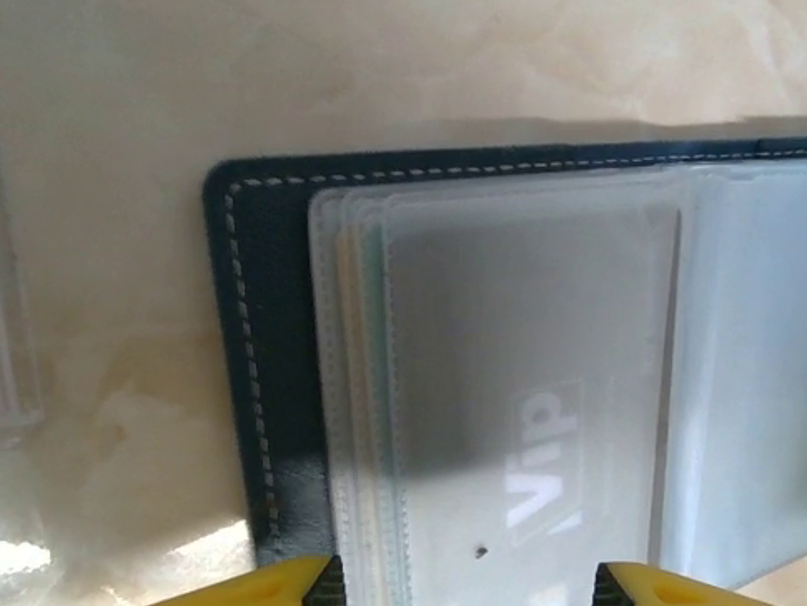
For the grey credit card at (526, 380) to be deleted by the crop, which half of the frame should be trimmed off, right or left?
Right.
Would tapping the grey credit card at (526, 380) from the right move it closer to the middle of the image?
Yes.
